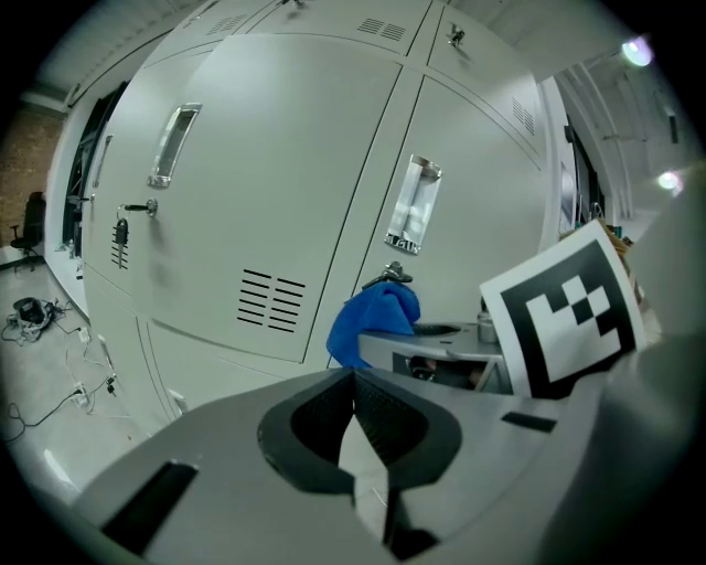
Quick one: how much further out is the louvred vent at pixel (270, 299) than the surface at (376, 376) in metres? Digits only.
0.073

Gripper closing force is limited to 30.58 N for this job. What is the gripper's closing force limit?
The gripper's closing force limit is 30.58 N.

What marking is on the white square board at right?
It has a blocky black and white marker pattern.

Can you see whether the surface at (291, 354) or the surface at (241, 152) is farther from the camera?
surface at (291, 354)

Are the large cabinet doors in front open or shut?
The large cabinet doors in front are shut.

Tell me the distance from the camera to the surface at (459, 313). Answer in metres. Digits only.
0.203

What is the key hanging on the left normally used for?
It is normally used for locking and unlocking a door.

